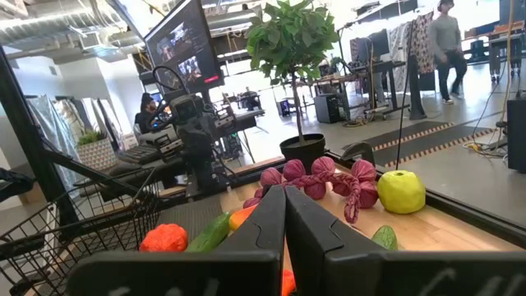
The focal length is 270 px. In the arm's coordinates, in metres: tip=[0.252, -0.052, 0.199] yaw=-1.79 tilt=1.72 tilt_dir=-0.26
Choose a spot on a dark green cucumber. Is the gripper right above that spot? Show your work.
Dark green cucumber: at (214, 233)
Where the gripper would land: below the image
Gap right in the image ≈ -0.137 m
Gap up in the image ≈ 0.339 m
Image right, in the arm's axes = (cos(yaw), sin(yaw)) = (cos(-1.79), sin(-1.79)) = (-0.217, -0.976)
Image up, in the arm's axes = (-sin(yaw), cos(yaw)) = (0.976, -0.217)
Move = gap right · image right + gap up · image up = -0.137 · (-0.217, -0.976) + 0.339 · (0.976, -0.217) = (0.361, 0.060) m
Target = tip + move = (0.252, -0.052) + (0.361, 0.060) = (0.613, 0.008) m
Distance to move = √(0.361² + 0.060²) = 0.366 m
Lined up (within 0.02 m)? 0.366 ≥ 0.02, so no
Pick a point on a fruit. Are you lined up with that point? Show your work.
Fruit: at (400, 187)
Where the gripper would land: below the image
Gap right in the image ≈ 0.191 m
Gap up in the image ≈ 0.314 m
Image right, in the arm's axes = (cos(yaw), sin(yaw)) = (cos(-1.79), sin(-1.79)) = (-0.217, -0.976)
Image up, in the arm's axes = (-sin(yaw), cos(yaw)) = (0.976, -0.217)
Move = gap right · image right + gap up · image up = 0.191 · (-0.217, -0.976) + 0.314 · (0.976, -0.217) = (0.265, -0.255) m
Target = tip + move = (0.252, -0.052) + (0.265, -0.255) = (0.517, -0.307) m
Distance to move = √(0.265² + (-0.255)²) = 0.368 m
Lined up (within 0.02 m)? 0.368 ≥ 0.02, so no
